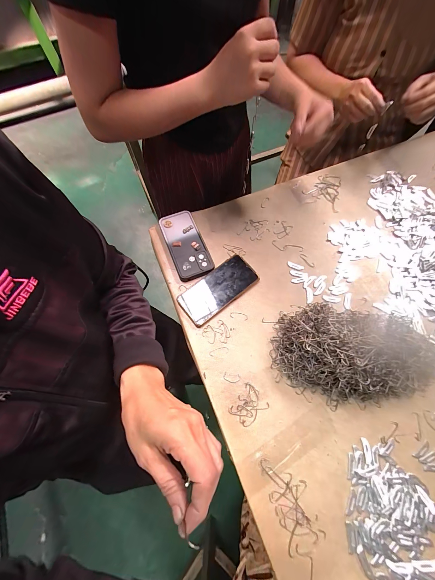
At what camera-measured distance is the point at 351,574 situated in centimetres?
31.3

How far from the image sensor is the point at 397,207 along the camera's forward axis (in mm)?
562

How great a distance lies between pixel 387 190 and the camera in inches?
23.21

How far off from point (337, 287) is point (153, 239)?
0.422 metres

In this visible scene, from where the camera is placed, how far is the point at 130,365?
25.6 centimetres

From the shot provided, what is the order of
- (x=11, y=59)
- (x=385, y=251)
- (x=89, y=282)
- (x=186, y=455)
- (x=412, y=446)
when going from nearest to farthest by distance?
(x=186, y=455), (x=89, y=282), (x=412, y=446), (x=385, y=251), (x=11, y=59)

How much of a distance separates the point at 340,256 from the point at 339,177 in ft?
0.840

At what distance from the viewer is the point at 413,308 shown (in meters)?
0.463

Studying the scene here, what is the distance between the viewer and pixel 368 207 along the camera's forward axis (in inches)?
22.13

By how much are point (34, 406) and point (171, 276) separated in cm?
31.8

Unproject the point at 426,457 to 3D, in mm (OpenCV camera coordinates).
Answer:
(339, 273, 364)

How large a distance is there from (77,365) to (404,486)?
50.3 cm

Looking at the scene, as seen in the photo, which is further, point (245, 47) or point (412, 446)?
point (412, 446)

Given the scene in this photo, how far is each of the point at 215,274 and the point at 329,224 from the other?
310mm

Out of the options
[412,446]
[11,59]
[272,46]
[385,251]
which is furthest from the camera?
[11,59]

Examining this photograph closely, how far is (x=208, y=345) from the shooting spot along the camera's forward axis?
1.418 ft

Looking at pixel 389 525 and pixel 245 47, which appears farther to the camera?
pixel 389 525

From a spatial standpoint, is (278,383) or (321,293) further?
(321,293)

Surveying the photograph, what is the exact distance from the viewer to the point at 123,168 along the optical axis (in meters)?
1.612

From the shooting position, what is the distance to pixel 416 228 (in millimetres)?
529

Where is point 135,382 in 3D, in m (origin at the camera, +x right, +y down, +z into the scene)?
(-0.089, 0.101, 0.243)

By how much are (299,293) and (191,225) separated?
11.19 inches

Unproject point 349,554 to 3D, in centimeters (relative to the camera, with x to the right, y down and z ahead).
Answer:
(18.9, 38.0, 32.2)
